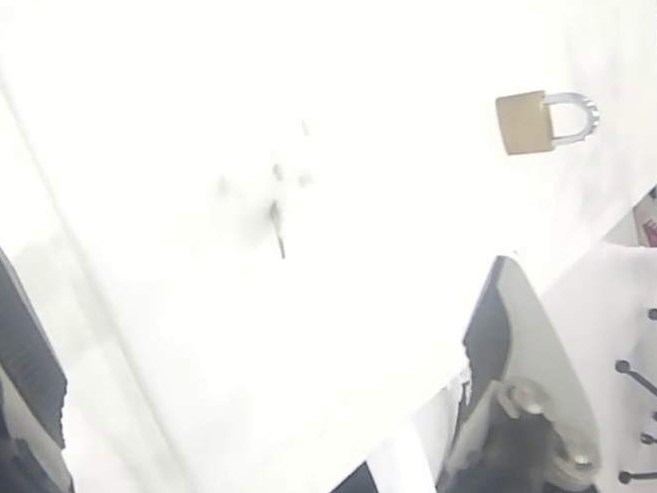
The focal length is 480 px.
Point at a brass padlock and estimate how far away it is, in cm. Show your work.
Pixel: (526, 125)
Edge pixels: (544, 92), (553, 147)
Size in pixels = √((553 − 544)² + (147 − 92)²) = 56 px
True size ≈ 3.9 cm
Depth = focal length × true size / size in pixels = 480 × 3.9 / 56 = 33.4 cm
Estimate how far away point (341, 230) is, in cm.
26.5
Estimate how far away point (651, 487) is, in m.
2.42
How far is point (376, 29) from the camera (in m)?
0.27
